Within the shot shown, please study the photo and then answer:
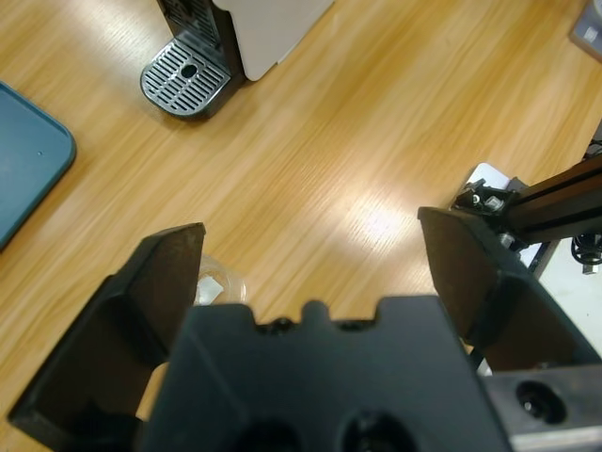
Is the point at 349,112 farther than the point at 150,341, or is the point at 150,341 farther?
the point at 349,112

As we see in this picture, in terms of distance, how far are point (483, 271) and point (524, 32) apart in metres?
0.496

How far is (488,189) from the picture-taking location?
304 millimetres

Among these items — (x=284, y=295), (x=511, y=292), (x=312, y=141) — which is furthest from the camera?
(x=312, y=141)

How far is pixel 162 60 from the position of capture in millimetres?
311

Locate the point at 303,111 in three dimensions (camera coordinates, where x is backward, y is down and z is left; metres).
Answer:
(-0.341, -0.162, 0.005)

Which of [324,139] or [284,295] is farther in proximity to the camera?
[324,139]

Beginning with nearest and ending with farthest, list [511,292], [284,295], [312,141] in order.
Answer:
[511,292], [284,295], [312,141]

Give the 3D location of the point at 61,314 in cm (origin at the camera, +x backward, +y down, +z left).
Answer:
(-29.1, 7.4, 26.0)

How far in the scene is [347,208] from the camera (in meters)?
0.326

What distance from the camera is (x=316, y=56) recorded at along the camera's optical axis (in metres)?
0.353

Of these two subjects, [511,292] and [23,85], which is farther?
[23,85]

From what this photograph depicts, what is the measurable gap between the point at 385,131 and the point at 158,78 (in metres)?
0.267

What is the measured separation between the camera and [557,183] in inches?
9.25

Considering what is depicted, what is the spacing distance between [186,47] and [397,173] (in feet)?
0.923

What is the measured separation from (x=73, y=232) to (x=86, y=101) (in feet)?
0.518

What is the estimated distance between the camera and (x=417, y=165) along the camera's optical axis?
0.339 metres

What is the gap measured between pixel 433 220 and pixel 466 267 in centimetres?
2.8

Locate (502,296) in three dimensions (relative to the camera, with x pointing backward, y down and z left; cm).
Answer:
(-7.5, 1.4, -5.2)

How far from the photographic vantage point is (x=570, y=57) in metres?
0.377

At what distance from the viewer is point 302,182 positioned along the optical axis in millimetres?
328

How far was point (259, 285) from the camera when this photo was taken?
308mm

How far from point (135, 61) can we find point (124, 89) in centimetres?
4.0
